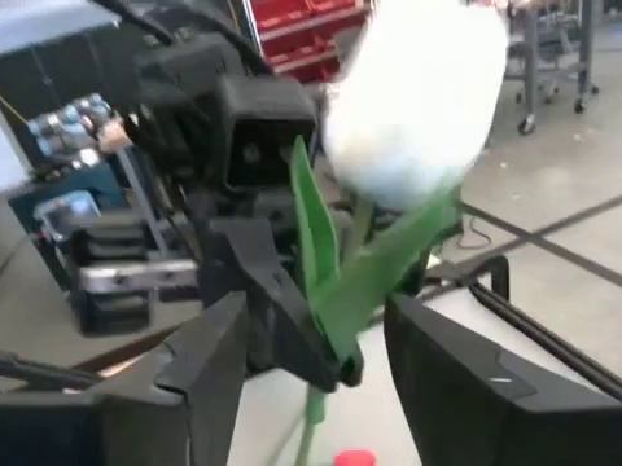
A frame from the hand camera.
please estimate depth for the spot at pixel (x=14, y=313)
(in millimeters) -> 2701 millimeters
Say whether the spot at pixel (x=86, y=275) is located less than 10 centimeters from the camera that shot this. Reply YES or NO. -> NO
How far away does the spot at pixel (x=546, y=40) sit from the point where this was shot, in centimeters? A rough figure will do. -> 371 centimeters
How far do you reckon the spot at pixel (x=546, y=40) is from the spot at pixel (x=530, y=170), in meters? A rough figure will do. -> 1.51 meters
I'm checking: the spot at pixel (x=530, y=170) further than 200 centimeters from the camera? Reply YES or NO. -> YES
